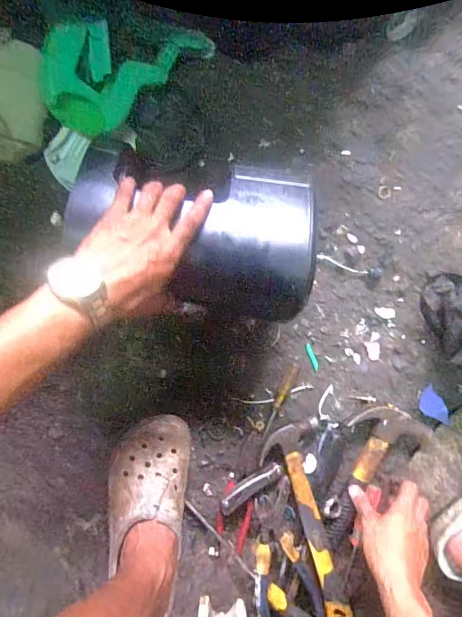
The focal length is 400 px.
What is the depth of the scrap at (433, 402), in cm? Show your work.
Opposite edges: (420, 392), (446, 423)
Real span across the view: about 6.1 cm
Apparent span = sqrt((446 - 420)^2 + (423 - 392)^2) = 40 px
Depth = focal length * real span / apparent span = 400 * 6.1 / 40 = 61.0 cm
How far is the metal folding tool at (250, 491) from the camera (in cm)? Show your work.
Opposite edges: (219, 509), (281, 465)
Real span across the view: about 10.9 cm
Apparent span = sqrt((281 - 219)^2 + (509 - 465)^2) = 76 px
Depth = focal length * real span / apparent span = 400 * 10.9 / 76 = 57.4 cm
